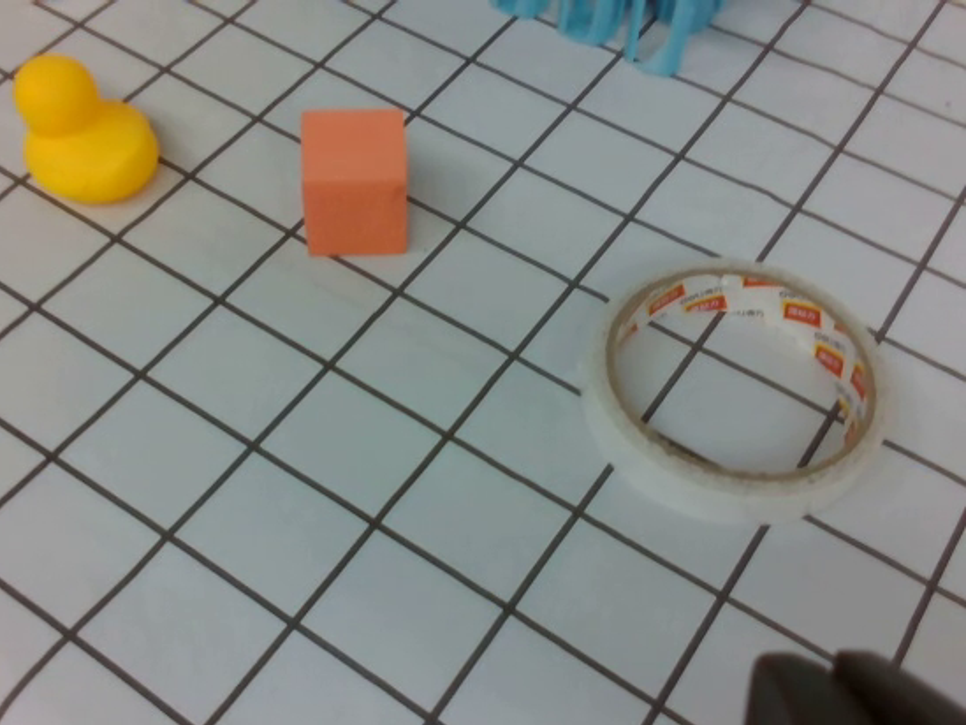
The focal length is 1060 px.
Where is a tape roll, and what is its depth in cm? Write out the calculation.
Location: (678, 479)
Edges: (585, 392), (884, 392)
Size in the image = 884 − 585 = 299 px
True size ≈ 9.4 cm
Depth = focal length × true size / size in the image = 1060 × 9.4 / 299 = 33.3 cm
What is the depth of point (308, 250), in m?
0.395
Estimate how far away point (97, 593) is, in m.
0.320
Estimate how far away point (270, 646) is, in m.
0.312
